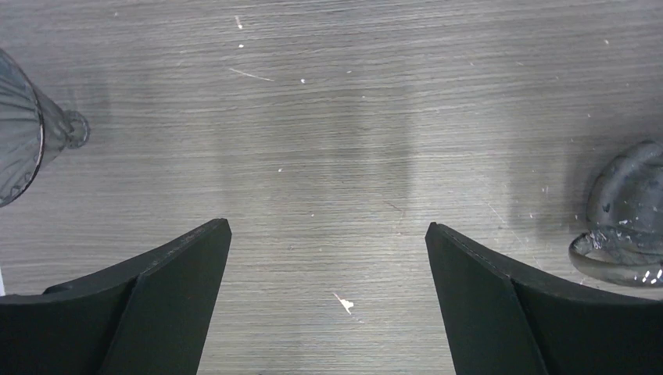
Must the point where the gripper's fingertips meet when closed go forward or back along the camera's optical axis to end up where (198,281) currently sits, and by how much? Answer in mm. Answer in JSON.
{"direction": "back", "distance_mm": 34}

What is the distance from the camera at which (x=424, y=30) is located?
253mm

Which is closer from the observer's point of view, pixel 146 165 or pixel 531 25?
pixel 531 25

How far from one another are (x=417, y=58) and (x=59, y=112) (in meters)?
0.26

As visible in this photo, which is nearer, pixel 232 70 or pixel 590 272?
pixel 590 272

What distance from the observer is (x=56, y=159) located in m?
0.29

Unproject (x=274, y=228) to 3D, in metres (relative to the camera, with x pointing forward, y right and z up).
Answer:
(0.285, -0.048, -0.033)

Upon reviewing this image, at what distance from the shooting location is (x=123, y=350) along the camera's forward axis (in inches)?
2.92

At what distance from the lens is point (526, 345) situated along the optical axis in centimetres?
7.4

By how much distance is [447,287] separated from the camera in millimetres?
123

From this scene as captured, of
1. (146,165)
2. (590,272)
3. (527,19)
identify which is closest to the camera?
(590,272)

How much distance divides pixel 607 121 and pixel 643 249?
98mm

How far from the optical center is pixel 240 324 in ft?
0.99

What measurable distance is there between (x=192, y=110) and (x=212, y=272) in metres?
0.19

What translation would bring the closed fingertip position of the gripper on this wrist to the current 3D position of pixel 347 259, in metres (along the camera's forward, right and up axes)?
(0.135, 0.016, -0.041)

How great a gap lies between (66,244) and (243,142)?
19.1cm

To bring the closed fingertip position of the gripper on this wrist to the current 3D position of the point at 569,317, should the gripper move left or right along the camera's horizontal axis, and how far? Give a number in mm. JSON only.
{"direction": "right", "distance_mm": 46}

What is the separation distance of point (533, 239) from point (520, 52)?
0.477 ft

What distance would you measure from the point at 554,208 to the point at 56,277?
1.434ft

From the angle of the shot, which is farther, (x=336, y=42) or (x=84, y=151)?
(x=84, y=151)

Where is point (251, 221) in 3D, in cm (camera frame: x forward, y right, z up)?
(28.6, -6.7, -2.7)

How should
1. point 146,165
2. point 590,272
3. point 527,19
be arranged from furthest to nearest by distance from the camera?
1. point 146,165
2. point 527,19
3. point 590,272

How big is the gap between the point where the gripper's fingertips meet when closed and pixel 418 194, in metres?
0.14

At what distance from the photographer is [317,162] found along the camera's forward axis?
10.78 inches

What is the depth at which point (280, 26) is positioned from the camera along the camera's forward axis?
26.0cm

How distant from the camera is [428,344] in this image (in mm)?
290

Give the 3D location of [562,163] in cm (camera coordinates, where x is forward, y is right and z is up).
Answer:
(25.9, 17.9, 2.0)
